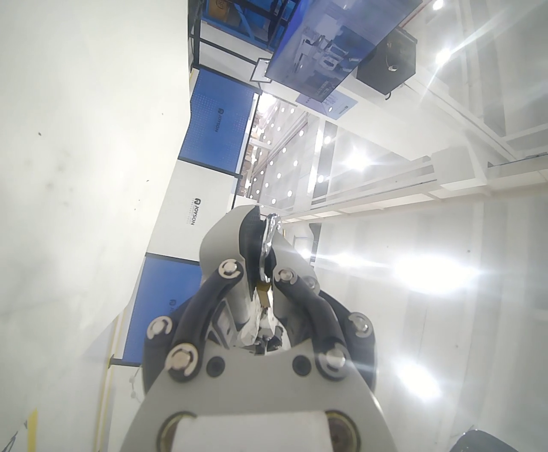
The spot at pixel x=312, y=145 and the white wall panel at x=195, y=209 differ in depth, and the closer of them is the white wall panel at x=195, y=209.
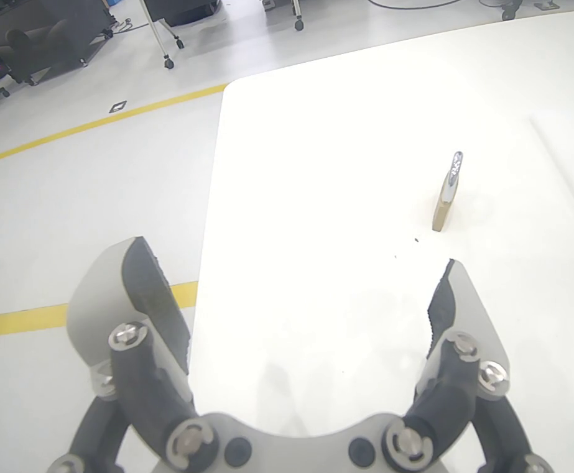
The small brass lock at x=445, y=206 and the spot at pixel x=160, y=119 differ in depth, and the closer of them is the small brass lock at x=445, y=206.
